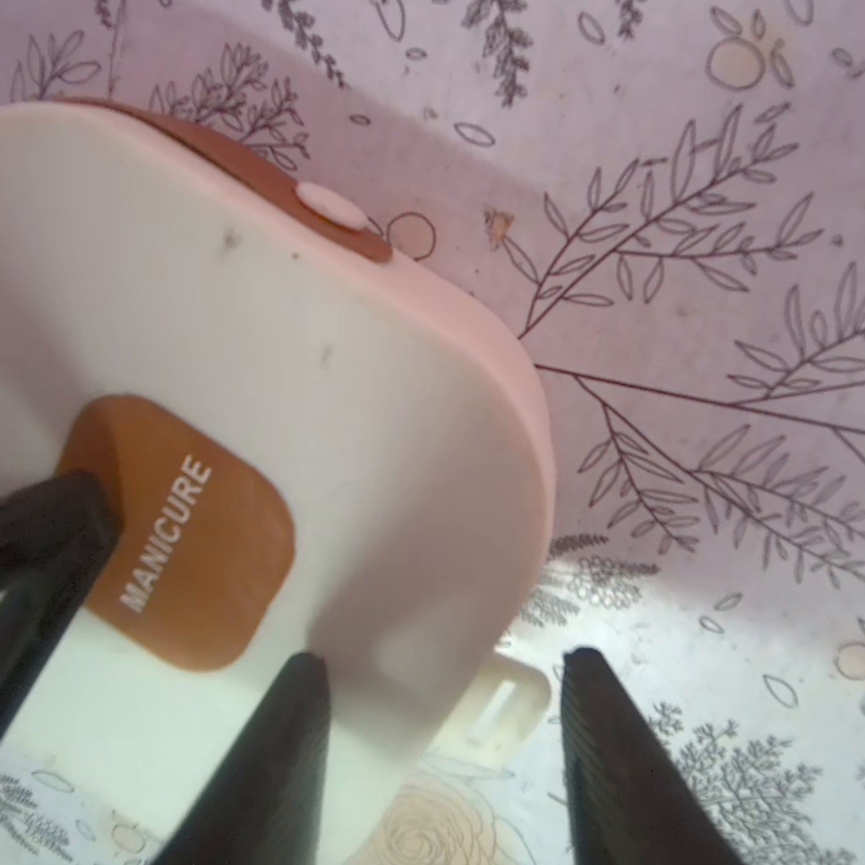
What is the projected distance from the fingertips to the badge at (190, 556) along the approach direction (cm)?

1cm forward.

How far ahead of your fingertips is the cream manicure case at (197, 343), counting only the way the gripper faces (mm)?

Approx. 16mm.

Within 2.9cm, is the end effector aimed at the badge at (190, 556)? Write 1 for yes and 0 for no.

0

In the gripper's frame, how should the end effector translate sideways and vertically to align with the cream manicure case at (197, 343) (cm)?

4cm left, then 5cm up.

